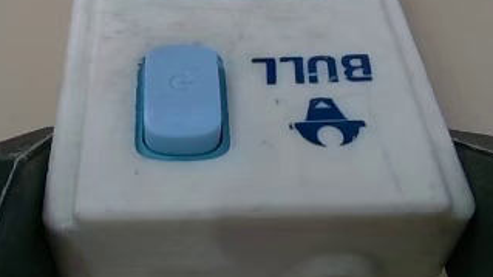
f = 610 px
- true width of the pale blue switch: 1.0 centimeters
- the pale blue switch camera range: 8.0 centimeters
